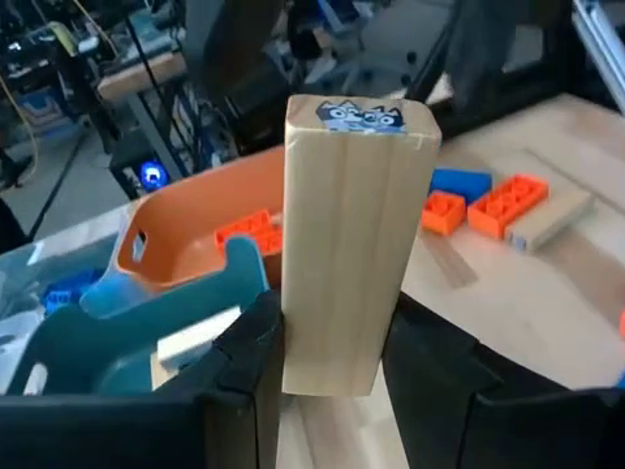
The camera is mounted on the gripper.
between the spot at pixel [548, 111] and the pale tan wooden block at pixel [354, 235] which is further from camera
The spot at pixel [548, 111]

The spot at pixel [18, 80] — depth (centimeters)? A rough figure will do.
~349 cm

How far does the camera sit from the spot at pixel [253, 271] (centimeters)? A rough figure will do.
~36 cm

